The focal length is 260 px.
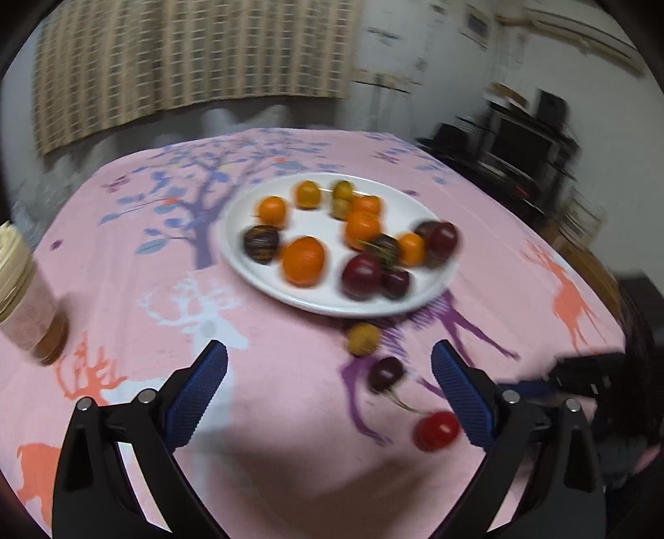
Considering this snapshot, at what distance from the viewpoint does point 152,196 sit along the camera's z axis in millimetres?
333

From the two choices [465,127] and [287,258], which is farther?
[465,127]

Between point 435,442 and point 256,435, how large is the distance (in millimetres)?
114

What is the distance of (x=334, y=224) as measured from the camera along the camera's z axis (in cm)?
31.4

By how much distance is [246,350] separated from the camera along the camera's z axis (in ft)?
0.599

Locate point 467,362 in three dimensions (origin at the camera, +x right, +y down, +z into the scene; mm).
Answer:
(123, 80, 192)

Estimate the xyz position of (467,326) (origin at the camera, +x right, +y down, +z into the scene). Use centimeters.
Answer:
(13.7, 5.3, 22.2)

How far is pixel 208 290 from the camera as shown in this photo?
0.718ft

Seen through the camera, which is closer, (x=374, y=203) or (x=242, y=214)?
(x=242, y=214)

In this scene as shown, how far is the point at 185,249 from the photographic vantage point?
25.6 cm

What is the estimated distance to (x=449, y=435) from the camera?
4.81 inches

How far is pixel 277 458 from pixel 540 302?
34.5cm

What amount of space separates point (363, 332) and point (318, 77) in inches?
41.40

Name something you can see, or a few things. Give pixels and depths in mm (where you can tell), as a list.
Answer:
- yellow longan (363, 338): 182 mm
- cream lid (10, 261)
- white plate (257, 265): 238 mm
- red tomato (438, 430): 126 mm
- dark cherry (386, 373): 159 mm

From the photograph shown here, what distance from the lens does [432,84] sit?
1.061 m

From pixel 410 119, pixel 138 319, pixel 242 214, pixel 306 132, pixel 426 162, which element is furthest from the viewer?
pixel 410 119

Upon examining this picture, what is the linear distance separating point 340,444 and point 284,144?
588 millimetres

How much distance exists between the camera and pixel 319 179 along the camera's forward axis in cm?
35.6
